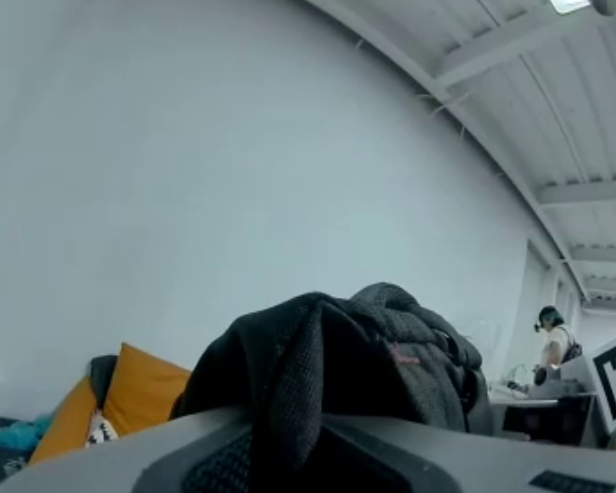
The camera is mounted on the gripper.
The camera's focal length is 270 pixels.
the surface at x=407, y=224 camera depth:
1.55 metres
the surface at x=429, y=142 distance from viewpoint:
1.67 metres
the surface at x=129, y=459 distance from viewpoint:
0.05 metres
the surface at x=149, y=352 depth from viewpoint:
0.90 metres
